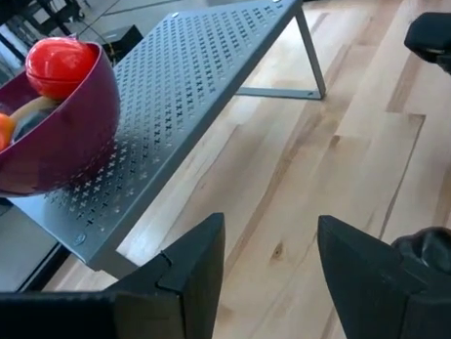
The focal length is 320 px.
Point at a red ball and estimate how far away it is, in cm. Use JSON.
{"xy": [61, 60], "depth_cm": 24.3}
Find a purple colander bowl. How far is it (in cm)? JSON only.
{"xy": [62, 150], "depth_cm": 20.9}
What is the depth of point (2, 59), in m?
3.04
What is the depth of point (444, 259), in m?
0.19
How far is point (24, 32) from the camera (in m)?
3.43
